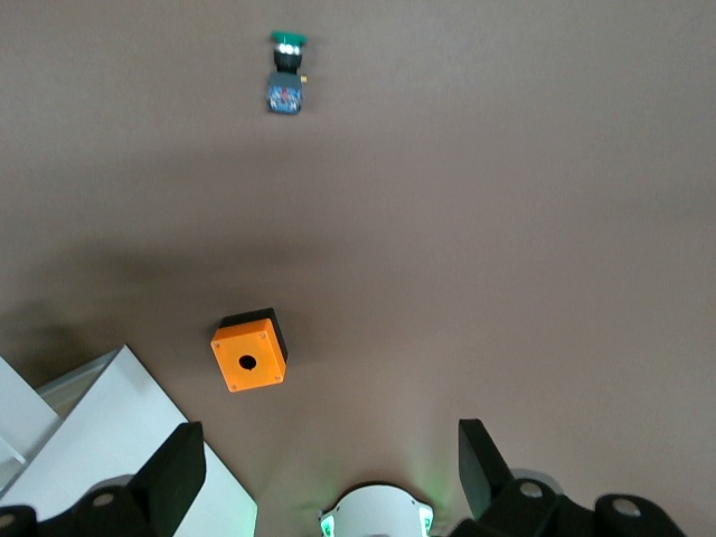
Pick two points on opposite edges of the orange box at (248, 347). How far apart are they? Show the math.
Real size ≈ 9.7 cm
Edge pixels: (241, 313), (257, 386)
Size in pixels = √((257 - 241)² + (386 - 313)²) = 75 px
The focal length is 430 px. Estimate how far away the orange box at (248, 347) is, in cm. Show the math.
Depth = focal length · real size / size in pixels = 430 · 9.7 / 75 = 55.6 cm
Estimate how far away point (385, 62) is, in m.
0.473
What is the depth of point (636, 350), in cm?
63.2
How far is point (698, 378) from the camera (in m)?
0.657
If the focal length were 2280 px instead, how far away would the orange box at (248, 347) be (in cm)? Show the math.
Depth = focal length · real size / size in pixels = 2280 · 9.7 / 75 = 294.9 cm
